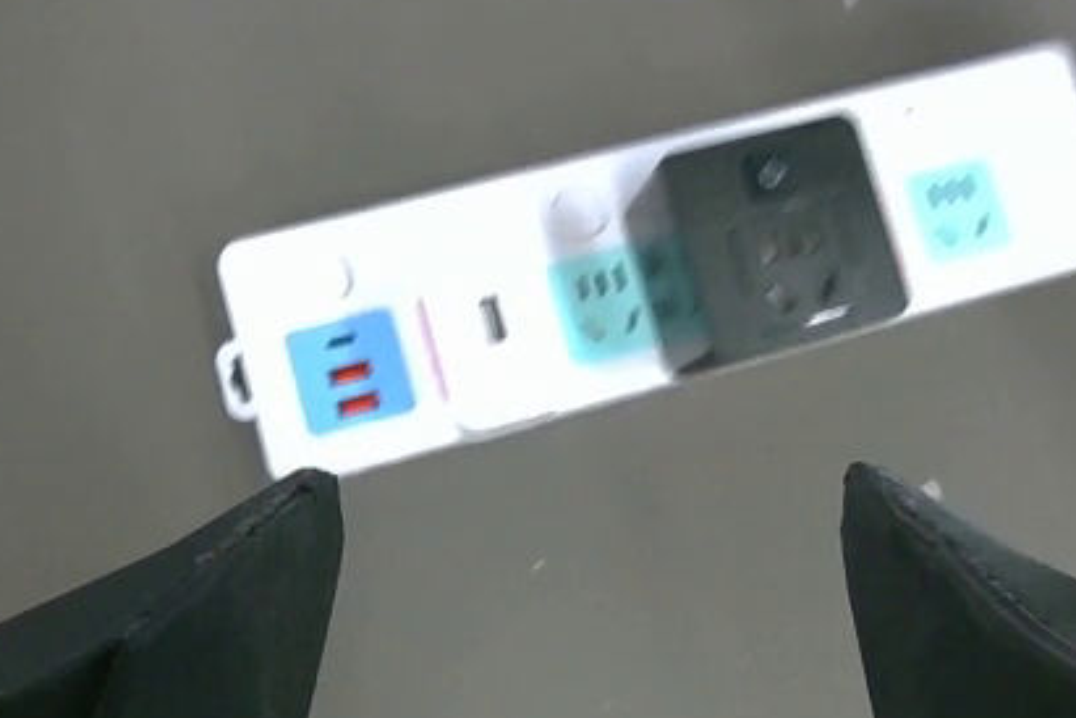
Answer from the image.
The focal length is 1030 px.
**Could a parallel gripper set to 0.1 m close around the black adapter cube at pixel (781, 226)?
(A) No (B) Yes**
B

**Say which is more distant from the camera: the power strip at pixel (414, 326) or the black adapter cube at pixel (781, 226).
(A) the power strip (B) the black adapter cube**
A

